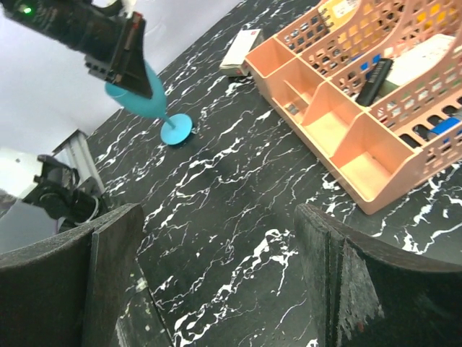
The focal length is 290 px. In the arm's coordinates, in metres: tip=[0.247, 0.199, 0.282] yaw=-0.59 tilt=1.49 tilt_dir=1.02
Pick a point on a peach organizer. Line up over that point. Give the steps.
Peach organizer: at (308, 69)
Going straight down, the gripper lands at: (310, 299)
Offset right in the picture ~ 0.067 m
Offset up in the picture ~ 0.302 m
Picture right, in the arm's axes = (cos(yaw), sin(yaw)) = (cos(-0.59), sin(-0.59)) = (0.831, -0.556)
Picture up, in the arm's axes = (-sin(yaw), cos(yaw)) = (0.556, 0.831)
Move = offset right * picture right + offset up * picture up = 0.067 * (0.831, -0.556) + 0.302 * (0.556, 0.831) = (0.224, 0.214) m
Goal = tip + move = (0.247, 0.199) + (0.224, 0.214) = (0.471, 0.413) m
Length of the move = sqrt(0.224**2 + 0.214**2) = 0.310 m
Already lined up (within 0.02 m)? 0.310 >= 0.02, so no
